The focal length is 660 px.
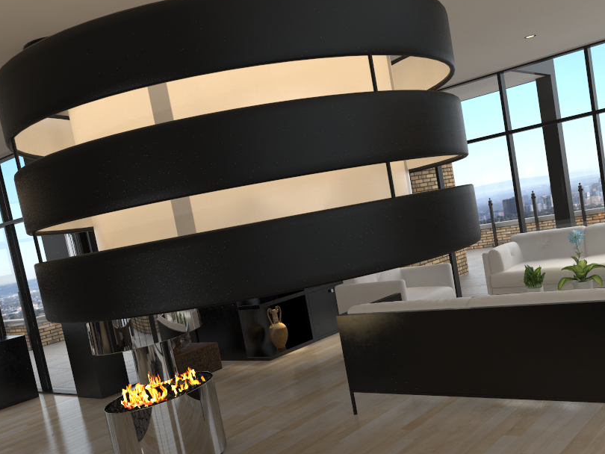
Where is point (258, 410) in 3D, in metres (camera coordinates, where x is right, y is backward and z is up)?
(-0.36, -5.30, -1.50)

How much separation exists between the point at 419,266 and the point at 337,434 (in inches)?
120

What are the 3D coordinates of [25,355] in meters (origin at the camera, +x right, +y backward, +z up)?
(-3.18, -7.51, -1.48)

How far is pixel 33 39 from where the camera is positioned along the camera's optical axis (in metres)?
3.87

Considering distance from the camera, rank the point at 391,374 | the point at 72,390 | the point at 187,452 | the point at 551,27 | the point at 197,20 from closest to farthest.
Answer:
1. the point at 197,20
2. the point at 187,452
3. the point at 391,374
4. the point at 551,27
5. the point at 72,390

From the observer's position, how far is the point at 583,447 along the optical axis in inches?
135

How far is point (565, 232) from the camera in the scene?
23.7ft

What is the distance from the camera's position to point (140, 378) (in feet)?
13.2

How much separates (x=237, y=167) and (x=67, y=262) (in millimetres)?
201

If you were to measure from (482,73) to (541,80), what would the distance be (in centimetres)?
65

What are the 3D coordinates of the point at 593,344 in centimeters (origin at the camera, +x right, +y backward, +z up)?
(160, -356, -65)

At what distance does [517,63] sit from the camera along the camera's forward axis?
7.55m

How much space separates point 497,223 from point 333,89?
778cm

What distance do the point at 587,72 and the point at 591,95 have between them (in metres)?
0.25

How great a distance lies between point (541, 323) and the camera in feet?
12.3

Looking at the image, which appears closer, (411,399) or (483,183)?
(411,399)

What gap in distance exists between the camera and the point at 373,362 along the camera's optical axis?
454 centimetres

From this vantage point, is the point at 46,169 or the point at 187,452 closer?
the point at 46,169

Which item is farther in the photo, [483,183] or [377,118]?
[483,183]

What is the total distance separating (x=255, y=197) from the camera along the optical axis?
2.12ft

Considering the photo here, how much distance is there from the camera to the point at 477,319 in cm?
400

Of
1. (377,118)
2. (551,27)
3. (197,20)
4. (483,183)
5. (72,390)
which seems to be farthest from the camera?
(483,183)

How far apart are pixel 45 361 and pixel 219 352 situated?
2.05 metres
